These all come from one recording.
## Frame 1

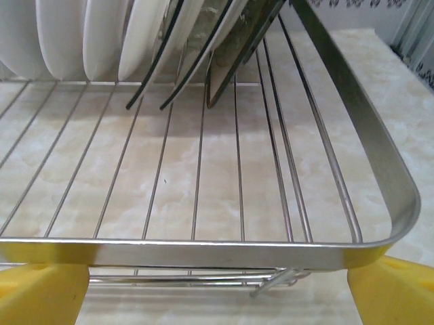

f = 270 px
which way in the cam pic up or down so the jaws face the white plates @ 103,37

Up

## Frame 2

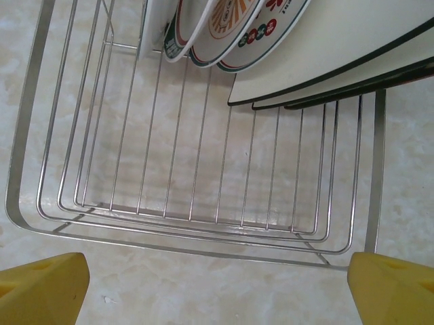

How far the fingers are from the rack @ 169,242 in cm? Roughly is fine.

24 cm

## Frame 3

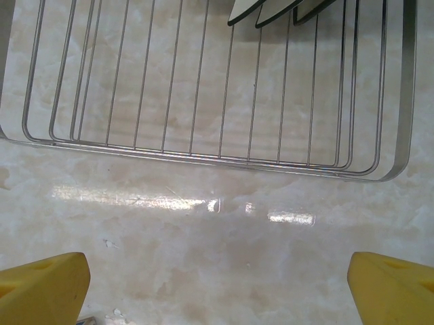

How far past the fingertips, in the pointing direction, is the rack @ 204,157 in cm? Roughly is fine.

20 cm

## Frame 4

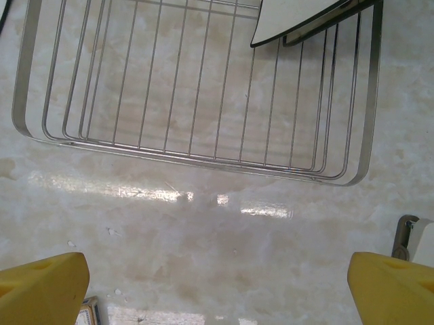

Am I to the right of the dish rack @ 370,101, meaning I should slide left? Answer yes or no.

No

